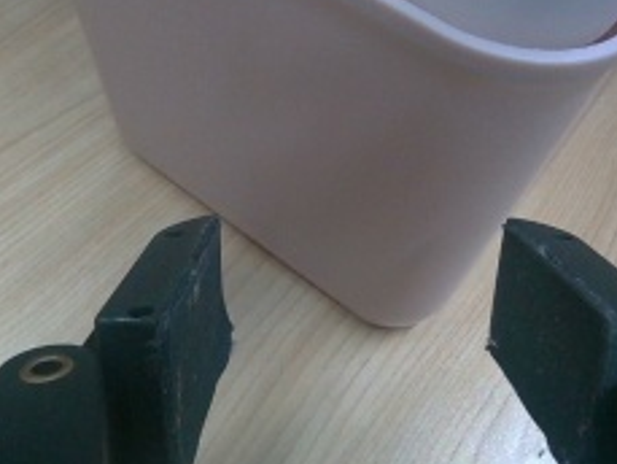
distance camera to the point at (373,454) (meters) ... 0.18
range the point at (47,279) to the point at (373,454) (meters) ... 0.13
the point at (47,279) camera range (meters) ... 0.21
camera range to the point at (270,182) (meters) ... 0.17
